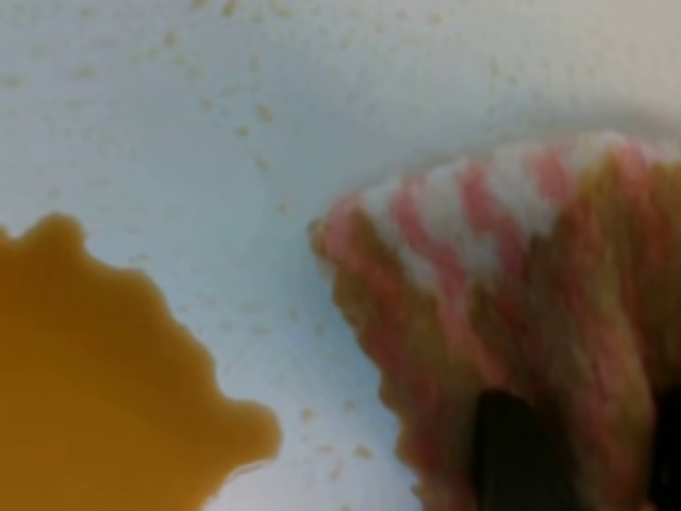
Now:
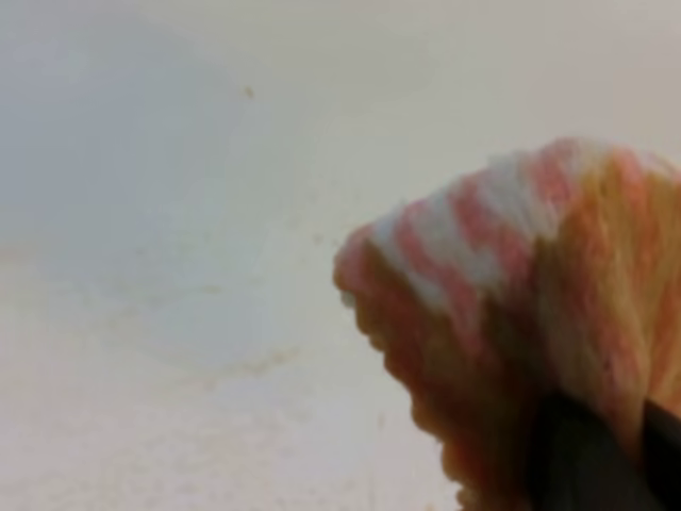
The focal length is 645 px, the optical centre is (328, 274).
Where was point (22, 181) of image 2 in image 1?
out of view
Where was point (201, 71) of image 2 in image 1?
out of view
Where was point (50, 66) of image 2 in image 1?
out of view
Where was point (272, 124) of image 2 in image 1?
out of view
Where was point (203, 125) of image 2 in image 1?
out of view
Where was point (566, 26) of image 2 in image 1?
out of view
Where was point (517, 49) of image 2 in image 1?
out of view
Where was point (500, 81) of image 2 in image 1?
out of view
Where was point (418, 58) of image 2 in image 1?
out of view
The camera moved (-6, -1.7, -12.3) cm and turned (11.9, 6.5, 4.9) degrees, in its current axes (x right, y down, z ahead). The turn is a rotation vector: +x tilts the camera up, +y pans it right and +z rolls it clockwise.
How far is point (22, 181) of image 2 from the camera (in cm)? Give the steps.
Same point in image 1: out of view, so can't triangulate
Estimated depth: about 27.1 cm
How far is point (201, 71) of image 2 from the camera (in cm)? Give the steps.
Same point in image 1: out of view, so can't triangulate
Estimated depth: about 28.4 cm
